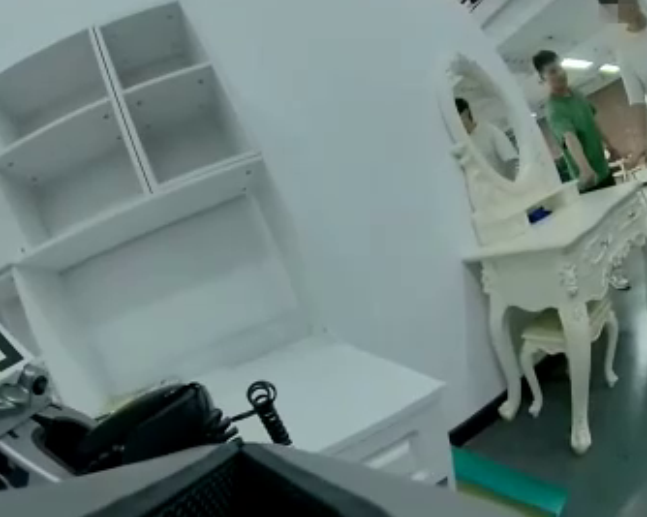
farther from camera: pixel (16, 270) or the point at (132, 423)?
Pixel (16, 270) is more distant.
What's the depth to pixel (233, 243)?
About 77.4 cm.
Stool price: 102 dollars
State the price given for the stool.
The stool's price is 102 dollars.
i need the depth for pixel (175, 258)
71.0 cm.
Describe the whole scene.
A tilted indoor view shows a white desk with open shelves against a pale wall, and a white vanity table with an oval mirror and a matching stool on the right. A person in a green shirt stands behind the vanity, and another person in a white top is partly visible at the top right corner. Black and grey equipment with a coiled black cable fills the lower left foreground.
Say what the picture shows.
The picture shows a room with white shelving, a white desk and an ornate white vanity with a mirror, with people in the background and dark equipment in the foreground.
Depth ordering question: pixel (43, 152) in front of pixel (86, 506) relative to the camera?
No.
